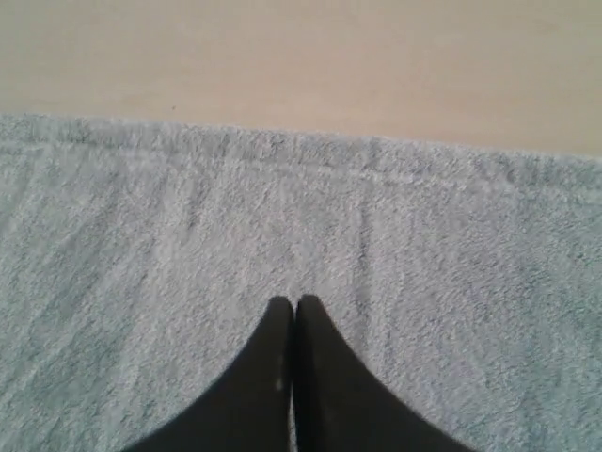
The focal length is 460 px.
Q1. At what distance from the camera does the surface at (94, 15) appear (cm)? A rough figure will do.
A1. ~26 centimeters.

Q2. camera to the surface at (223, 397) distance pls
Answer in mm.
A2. ~72 millimeters.

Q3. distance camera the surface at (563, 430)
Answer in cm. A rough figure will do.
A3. ~18 centimeters.

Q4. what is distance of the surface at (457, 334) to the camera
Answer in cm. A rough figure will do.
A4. ~19 centimeters.

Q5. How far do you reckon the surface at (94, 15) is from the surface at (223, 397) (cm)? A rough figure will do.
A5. ~25 centimeters.

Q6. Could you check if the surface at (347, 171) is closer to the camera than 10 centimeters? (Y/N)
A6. N.

